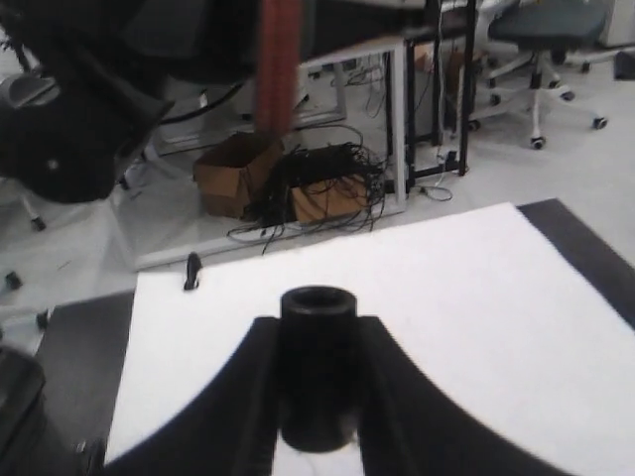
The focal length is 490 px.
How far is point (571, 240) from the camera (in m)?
0.69
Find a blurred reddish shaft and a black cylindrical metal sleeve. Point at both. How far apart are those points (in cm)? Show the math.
Blurred reddish shaft: at (280, 59), depth ≈ 9.9 cm
Black cylindrical metal sleeve: at (317, 376), depth ≈ 10.6 cm
Offset in the image plane ≈ 6.7 cm
Depth offset = 10.6 − 9.9 = 0.7 cm
Total distance = √(offset in the image plane² + depth offset²) = √(6.7² + 0.7²) = 6.7 cm
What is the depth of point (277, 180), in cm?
207.9
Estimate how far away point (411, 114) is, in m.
2.10
